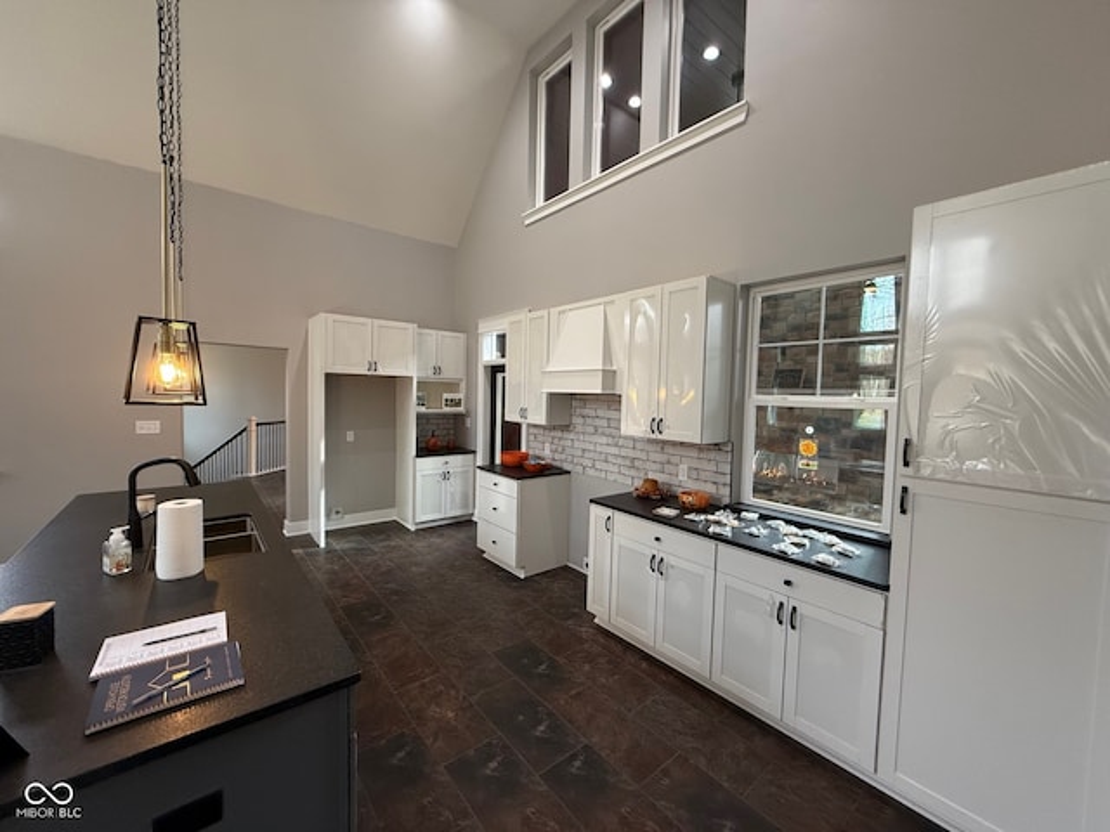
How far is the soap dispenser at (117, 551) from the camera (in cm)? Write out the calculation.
Endpoints: (117, 526), (117, 575)
Actual size ≈ 19.5 cm
Apparent size = 575 - 526 = 49 px
Focal length ≈ 450 px
Depth = focal length · actual size / apparent size = 450 · 19.5 / 49 = 179.1 cm
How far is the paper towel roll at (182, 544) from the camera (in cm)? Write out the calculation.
Endpoints: (180, 498), (179, 579)
Actual size ≈ 31.3 cm
Apparent size = √((180 - 179)² + (579 - 498)²) = 81 px
Depth = focal length · actual size / apparent size = 450 · 31.3 / 81 = 173.9 cm
